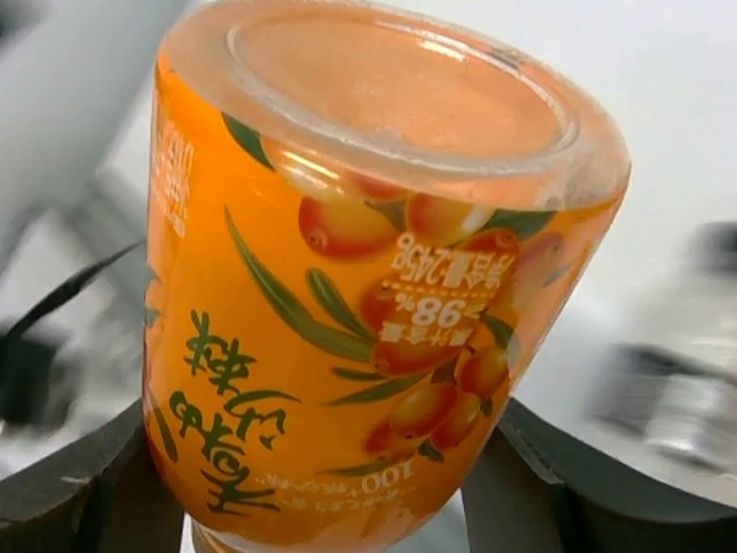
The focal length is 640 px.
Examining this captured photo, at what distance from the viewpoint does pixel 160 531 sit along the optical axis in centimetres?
10.7

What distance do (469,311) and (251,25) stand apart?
0.047 meters

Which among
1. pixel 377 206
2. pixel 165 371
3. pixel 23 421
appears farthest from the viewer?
pixel 23 421

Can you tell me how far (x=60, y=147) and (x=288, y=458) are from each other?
70.4cm

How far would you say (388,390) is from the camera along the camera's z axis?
0.073 meters

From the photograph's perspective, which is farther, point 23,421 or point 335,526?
point 23,421

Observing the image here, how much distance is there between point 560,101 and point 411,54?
21 millimetres

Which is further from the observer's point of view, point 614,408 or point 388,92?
point 614,408

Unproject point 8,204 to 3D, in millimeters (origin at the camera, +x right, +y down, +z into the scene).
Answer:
(-400, -80, 683)

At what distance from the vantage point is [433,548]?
37.5 centimetres

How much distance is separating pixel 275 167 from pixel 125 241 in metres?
0.596

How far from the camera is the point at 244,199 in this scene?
0.064 m

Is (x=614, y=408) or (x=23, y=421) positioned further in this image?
(x=23, y=421)

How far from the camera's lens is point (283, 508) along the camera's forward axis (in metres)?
0.084

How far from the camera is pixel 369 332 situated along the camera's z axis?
6.8 cm

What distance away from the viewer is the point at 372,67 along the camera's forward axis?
0.083 meters

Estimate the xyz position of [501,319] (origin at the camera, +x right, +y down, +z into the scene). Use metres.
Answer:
(0.015, 0.005, 0.072)

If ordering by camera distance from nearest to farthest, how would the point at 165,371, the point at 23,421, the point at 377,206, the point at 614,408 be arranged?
the point at 377,206 < the point at 165,371 < the point at 614,408 < the point at 23,421

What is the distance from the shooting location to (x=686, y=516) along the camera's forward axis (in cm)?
6.4

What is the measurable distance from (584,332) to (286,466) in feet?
1.013

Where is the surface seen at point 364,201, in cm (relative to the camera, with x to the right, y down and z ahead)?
(0.0, -0.7, 6.0)

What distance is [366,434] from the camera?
0.252 ft
